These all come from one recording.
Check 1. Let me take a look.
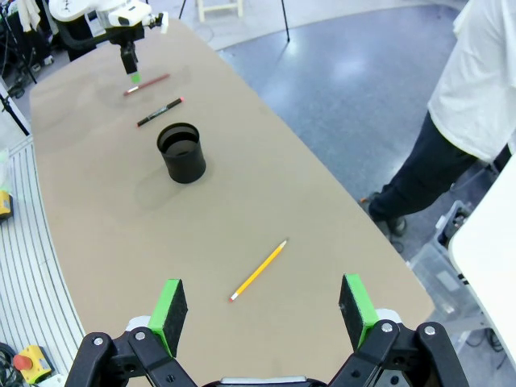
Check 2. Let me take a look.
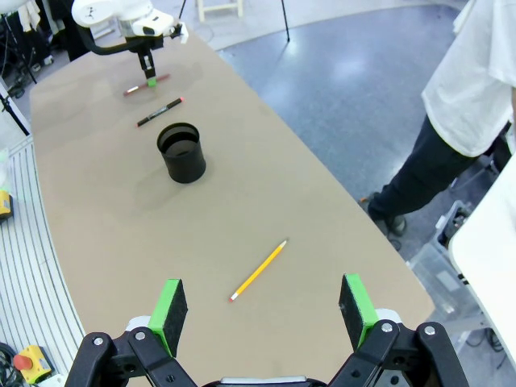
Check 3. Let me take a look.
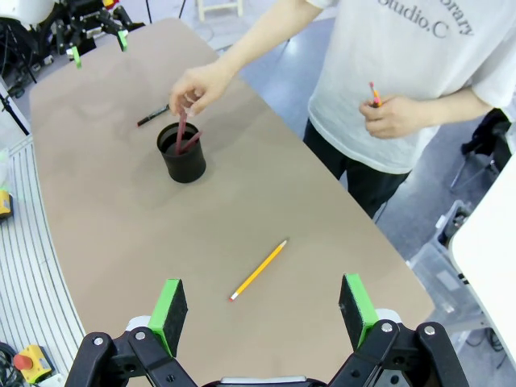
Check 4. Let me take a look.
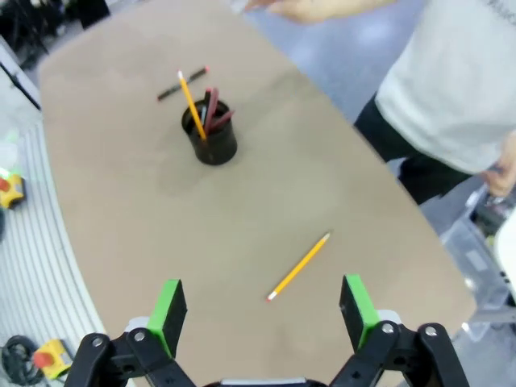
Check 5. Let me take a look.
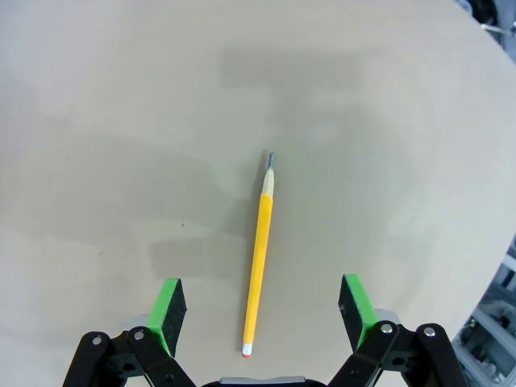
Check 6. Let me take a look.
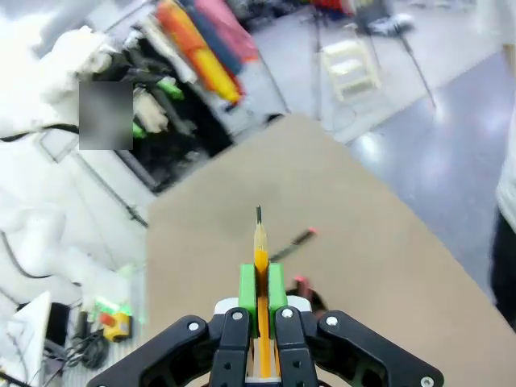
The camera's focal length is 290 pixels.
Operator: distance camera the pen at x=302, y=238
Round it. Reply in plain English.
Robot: Maybe 0.6 m.
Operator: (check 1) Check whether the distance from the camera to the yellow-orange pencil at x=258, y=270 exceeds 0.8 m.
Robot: nope
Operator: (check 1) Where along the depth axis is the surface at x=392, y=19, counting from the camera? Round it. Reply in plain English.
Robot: 2.8 m from the camera.
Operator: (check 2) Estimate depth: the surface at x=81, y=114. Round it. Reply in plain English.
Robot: Close to 0.7 m.
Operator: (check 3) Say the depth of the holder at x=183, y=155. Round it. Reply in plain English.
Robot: Roughly 0.5 m.
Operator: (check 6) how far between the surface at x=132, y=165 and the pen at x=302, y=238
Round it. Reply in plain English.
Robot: 3.1 m or so.
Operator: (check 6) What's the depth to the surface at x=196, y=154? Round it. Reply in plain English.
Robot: Depth: 3.1 m.
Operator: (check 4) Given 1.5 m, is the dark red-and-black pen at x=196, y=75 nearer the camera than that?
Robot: yep
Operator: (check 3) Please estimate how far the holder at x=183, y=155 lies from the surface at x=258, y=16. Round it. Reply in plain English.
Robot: Roughly 2.7 m in a straight line.
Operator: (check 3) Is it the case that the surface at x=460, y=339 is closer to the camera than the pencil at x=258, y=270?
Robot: nope
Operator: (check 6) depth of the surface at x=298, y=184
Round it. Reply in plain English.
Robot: Roughly 0.7 m.
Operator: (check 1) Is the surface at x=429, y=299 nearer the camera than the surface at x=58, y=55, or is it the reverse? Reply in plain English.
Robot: Pretty sure it's the surface at x=429, y=299.
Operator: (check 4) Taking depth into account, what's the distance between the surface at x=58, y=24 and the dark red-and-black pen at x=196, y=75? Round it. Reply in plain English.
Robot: About 2.8 m.
